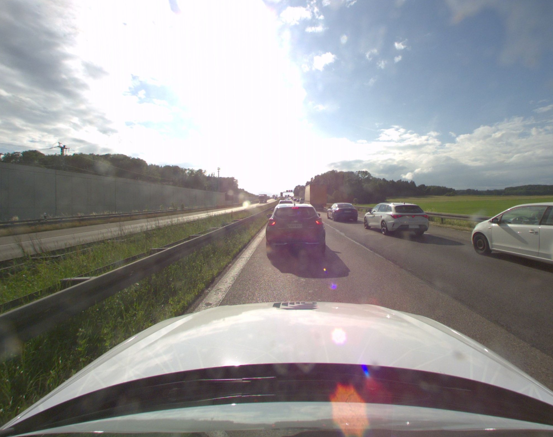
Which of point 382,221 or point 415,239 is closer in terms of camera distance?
point 415,239

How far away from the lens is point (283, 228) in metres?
7.62

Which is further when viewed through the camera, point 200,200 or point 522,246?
point 200,200

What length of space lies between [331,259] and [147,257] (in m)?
4.46

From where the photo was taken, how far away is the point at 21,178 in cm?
2646

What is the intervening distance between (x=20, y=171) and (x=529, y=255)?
120 ft

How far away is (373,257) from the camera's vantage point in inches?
280

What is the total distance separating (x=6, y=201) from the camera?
25275 mm

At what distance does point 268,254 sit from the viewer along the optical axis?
7663mm

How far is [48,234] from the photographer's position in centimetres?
1873

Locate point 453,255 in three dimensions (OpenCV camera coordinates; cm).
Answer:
(475, 98, 703)

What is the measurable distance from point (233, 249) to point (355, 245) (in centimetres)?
405

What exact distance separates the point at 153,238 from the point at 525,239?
30.7ft

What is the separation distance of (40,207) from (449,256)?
3570 cm

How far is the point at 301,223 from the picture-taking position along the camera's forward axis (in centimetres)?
755

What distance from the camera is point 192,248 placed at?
6.14 metres

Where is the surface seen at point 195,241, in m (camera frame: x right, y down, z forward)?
(-1.82, 0.50, 6.26)

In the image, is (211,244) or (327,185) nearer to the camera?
(211,244)

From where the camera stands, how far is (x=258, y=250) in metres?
8.67

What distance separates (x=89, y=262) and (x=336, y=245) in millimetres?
6954

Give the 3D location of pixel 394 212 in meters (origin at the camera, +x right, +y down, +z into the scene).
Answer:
(4.99, -0.25, 11.12)

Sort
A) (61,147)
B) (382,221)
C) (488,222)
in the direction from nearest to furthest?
(488,222), (382,221), (61,147)

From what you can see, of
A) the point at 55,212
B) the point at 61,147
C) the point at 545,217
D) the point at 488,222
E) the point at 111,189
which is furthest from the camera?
the point at 61,147
